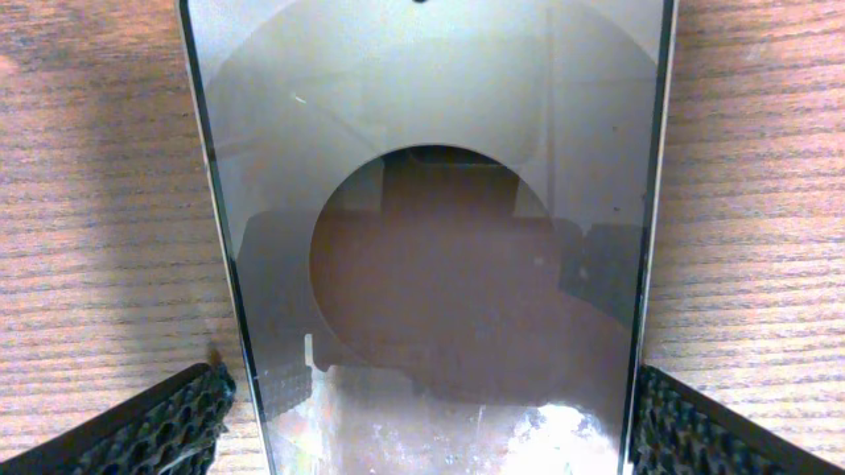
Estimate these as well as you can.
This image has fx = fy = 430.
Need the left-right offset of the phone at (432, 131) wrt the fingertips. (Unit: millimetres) 2 mm right
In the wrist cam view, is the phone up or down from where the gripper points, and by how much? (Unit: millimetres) 55 mm up
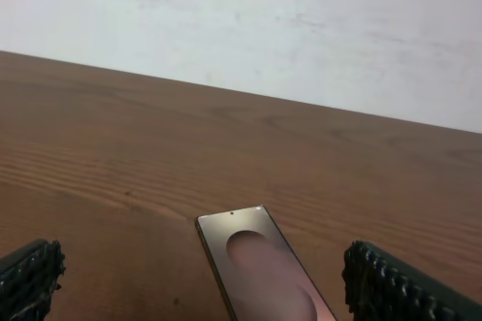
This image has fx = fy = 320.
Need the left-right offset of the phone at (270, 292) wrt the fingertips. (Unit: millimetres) 53 mm right
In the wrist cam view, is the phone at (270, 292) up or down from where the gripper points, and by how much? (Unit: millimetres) 144 mm down
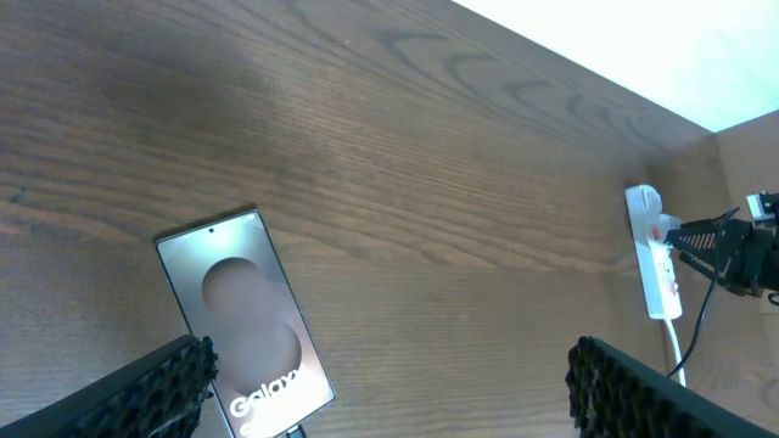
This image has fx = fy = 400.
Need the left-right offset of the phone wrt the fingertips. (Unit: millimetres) 122 mm left
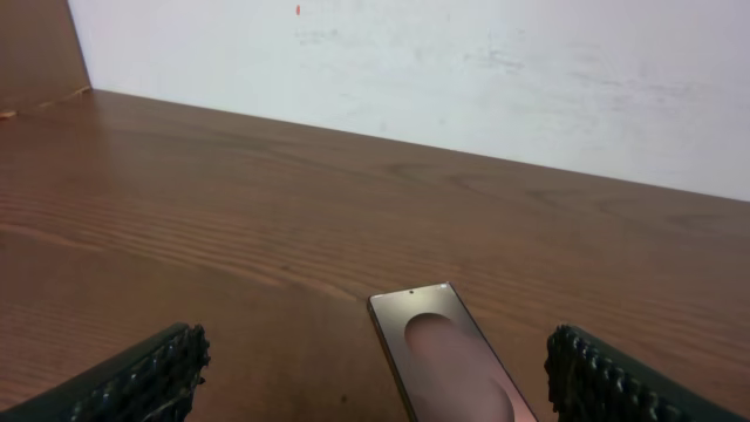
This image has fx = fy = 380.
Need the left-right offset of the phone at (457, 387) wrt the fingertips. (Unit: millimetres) 53 mm right
